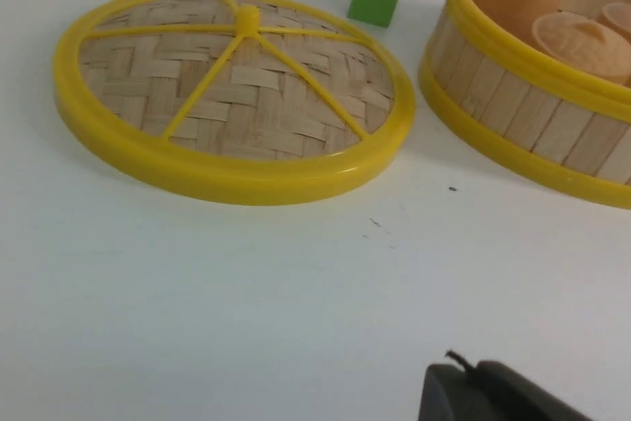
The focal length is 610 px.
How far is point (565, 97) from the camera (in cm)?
33.2
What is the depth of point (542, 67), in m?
0.333
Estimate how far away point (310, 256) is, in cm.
29.7
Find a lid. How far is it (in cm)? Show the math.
Pixel: (240, 101)
Endpoints: (58, 96), (413, 107)
Size in pixels = √((413 − 58)² + (107 − 96)²) = 355 px
Actual size ≈ 20.9 cm
Depth = focal length × actual size / size in pixels = 610 × 20.9 / 355 = 35.9 cm
